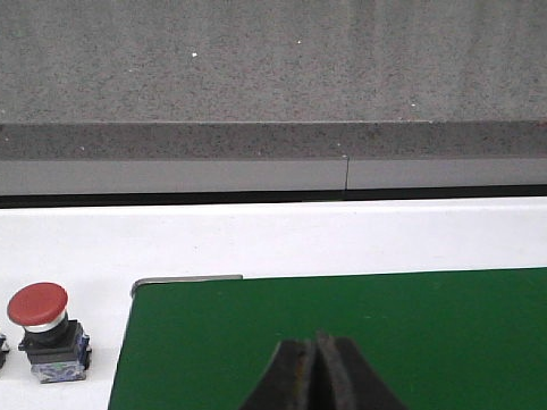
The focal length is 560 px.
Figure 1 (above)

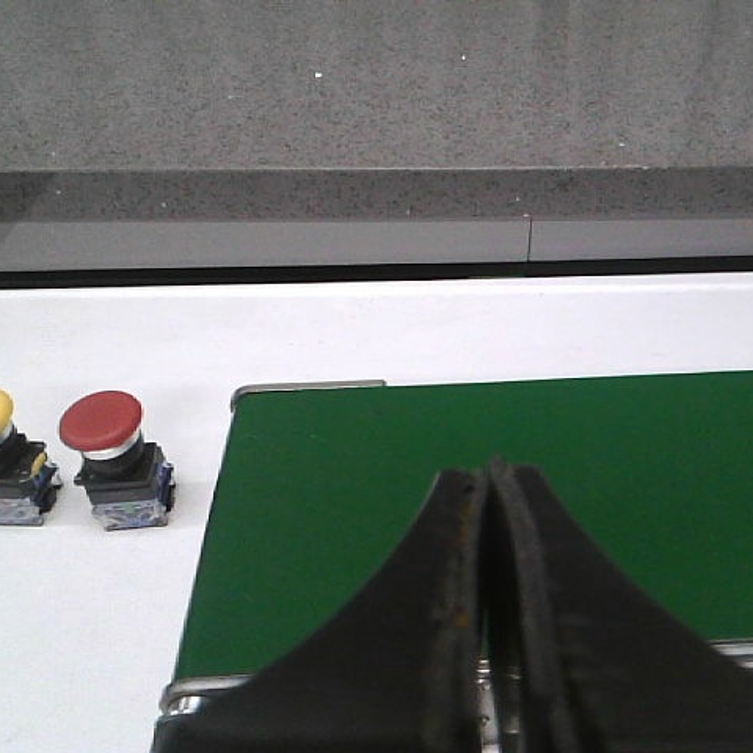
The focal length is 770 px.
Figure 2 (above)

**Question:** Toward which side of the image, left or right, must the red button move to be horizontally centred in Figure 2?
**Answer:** right

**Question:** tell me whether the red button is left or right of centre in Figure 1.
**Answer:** left

